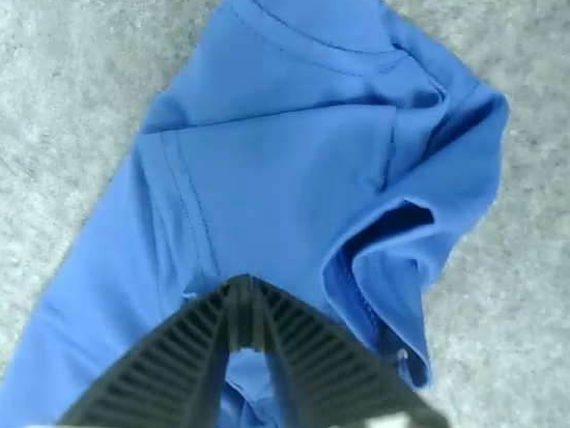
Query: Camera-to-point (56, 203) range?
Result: around 21.4 cm
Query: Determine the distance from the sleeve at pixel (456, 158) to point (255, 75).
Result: around 8.5 cm
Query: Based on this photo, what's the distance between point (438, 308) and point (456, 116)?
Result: around 8.1 cm
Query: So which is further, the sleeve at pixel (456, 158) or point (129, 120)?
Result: point (129, 120)
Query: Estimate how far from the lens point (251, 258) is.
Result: around 20.0 cm
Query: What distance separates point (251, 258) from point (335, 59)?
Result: around 8.9 cm
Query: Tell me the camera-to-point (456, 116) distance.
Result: around 18.8 cm
